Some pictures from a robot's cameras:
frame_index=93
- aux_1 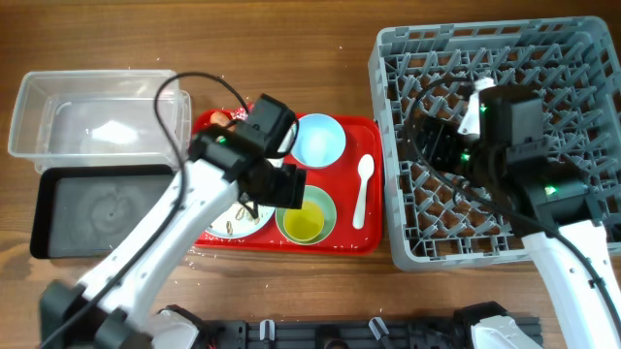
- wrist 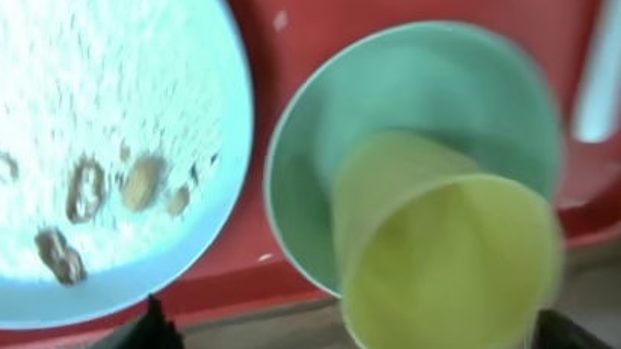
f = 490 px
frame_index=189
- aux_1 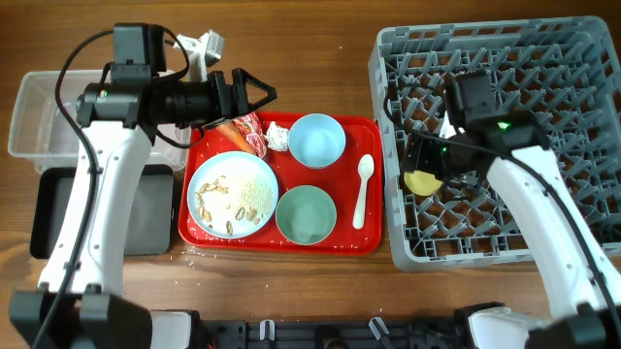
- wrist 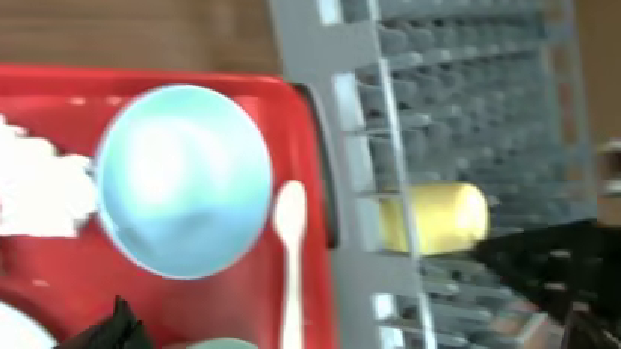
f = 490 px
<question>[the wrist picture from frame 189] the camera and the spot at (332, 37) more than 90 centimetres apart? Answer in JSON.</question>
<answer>{"answer": false}</answer>
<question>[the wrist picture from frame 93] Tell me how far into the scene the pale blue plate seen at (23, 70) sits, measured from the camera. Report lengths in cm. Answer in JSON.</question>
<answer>{"answer_cm": 19.5}</answer>
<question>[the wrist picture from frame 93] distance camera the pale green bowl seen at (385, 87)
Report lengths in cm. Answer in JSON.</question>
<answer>{"answer_cm": 21.6}</answer>
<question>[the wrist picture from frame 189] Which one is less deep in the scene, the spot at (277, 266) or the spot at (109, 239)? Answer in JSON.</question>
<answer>{"answer": "spot at (109, 239)"}</answer>
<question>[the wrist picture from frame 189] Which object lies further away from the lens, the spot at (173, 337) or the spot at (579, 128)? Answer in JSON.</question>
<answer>{"answer": "spot at (579, 128)"}</answer>
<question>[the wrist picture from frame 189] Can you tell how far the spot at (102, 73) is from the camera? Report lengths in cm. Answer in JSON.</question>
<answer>{"answer_cm": 30.6}</answer>
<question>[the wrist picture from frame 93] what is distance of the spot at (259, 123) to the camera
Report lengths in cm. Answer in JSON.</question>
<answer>{"answer_cm": 21.9}</answer>
